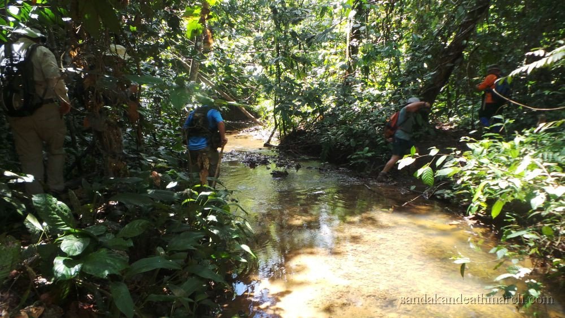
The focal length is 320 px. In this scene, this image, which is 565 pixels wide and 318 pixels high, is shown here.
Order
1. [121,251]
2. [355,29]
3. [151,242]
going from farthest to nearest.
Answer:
[355,29] > [151,242] > [121,251]

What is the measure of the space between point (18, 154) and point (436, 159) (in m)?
6.30

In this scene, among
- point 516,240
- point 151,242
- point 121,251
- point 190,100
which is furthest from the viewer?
point 516,240

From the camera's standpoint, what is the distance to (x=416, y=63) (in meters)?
7.63

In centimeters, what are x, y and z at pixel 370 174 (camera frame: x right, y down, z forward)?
(202, 36, 736)

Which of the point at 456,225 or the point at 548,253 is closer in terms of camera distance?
the point at 548,253

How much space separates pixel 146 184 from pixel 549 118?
5682mm

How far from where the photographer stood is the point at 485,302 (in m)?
2.74

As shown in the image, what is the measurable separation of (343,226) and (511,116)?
396cm

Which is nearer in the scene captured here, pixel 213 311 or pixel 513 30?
pixel 213 311

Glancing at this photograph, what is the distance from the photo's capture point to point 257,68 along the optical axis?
31.6 ft

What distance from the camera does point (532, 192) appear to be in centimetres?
277

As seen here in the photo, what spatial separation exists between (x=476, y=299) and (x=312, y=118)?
8.26m

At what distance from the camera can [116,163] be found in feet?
10.1

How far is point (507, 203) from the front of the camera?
4094mm

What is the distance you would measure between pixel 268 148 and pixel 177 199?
27.0ft

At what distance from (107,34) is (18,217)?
1850mm

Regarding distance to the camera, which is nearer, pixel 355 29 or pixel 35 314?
pixel 35 314

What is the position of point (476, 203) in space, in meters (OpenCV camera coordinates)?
(2.04, 0.47, 3.38)

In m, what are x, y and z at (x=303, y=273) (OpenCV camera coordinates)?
(0.22, 1.17, 3.30)

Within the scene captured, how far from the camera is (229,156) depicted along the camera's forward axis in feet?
32.9

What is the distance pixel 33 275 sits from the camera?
2.04 m

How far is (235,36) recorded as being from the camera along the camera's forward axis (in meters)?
9.55
